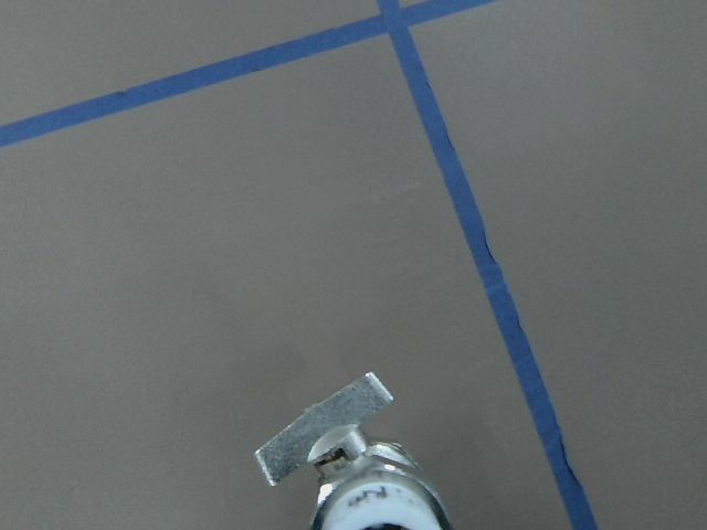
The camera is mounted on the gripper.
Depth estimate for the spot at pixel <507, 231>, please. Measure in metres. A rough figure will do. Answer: Close to 0.24 m.
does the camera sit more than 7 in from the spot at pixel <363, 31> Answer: yes
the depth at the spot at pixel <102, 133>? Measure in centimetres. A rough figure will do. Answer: 24 cm.
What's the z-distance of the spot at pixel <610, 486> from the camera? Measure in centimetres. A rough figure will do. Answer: The camera is 22 cm from the spot at pixel <610, 486>.
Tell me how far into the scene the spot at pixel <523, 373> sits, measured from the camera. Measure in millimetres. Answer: The spot at pixel <523, 373> sits about 230 mm away.
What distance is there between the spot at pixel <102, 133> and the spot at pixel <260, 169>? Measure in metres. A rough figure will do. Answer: They're about 0.08 m apart.
